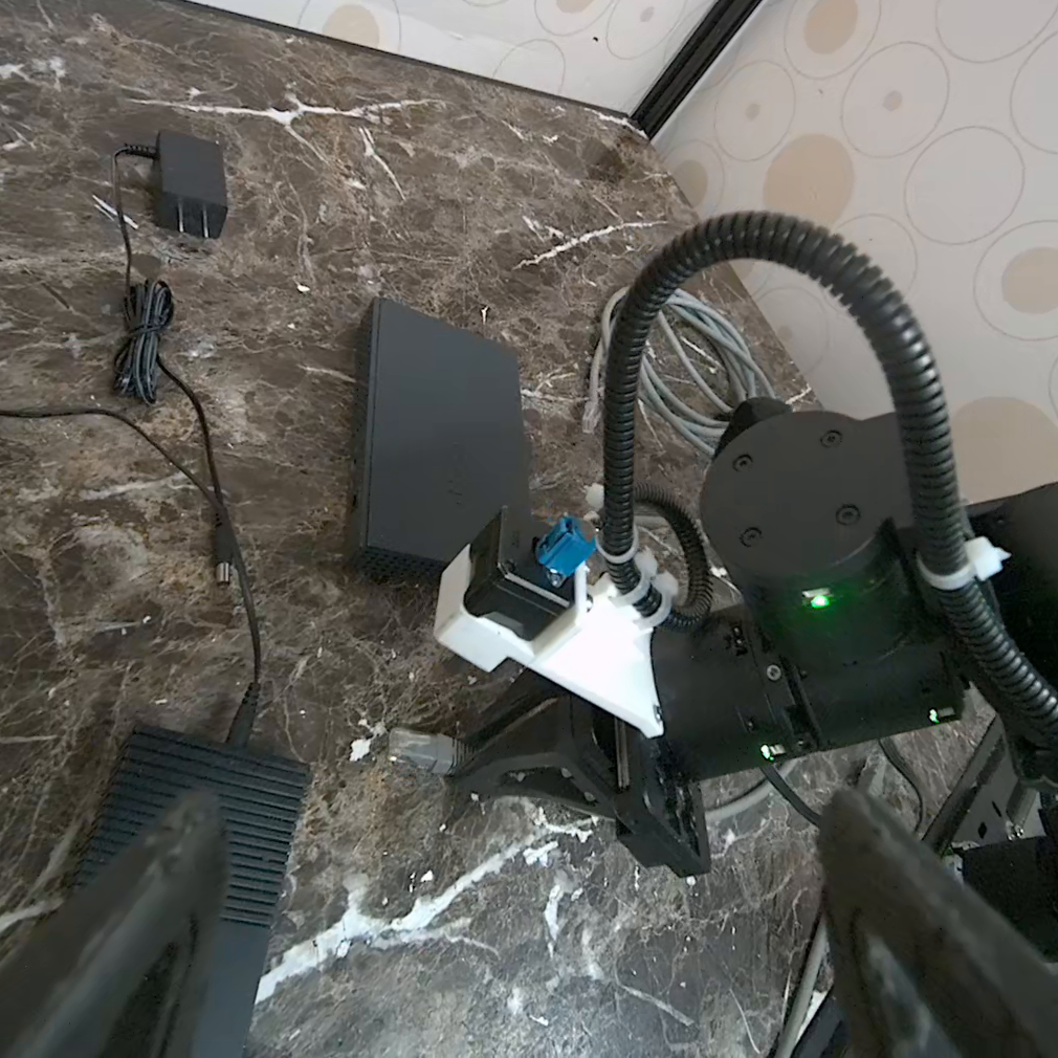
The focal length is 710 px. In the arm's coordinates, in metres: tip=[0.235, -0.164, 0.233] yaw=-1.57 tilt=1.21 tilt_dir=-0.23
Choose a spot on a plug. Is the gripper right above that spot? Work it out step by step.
Plug: pixel (188, 174)
Going straight down, the gripper lands at: (173, 968)
Error right in the image ≈ -0.095 m (measured in the arm's xy plane; from this camera angle, the point appears right of the landing spot)
Error up in the image ≈ 0.334 m
Image right, in the arm's axes = (cos(yaw), sin(yaw)) = (cos(-1.57), sin(-1.57)) = (0.001, -1.000)
Image up, in the arm's axes = (-sin(yaw), cos(yaw)) = (1.000, 0.001)
Move = error right × image right + error up × image up = -0.095 × (0.001, -1.000) + 0.334 × (1.000, 0.001) = (0.334, 0.095) m
New position = tip + move = (0.235, -0.164) + (0.334, 0.095) = (0.569, -0.069) m
Distance to move = √(0.334² + 0.095²) = 0.347 m
Lined up (within 0.02 m)? 0.347 ≥ 0.02, so no
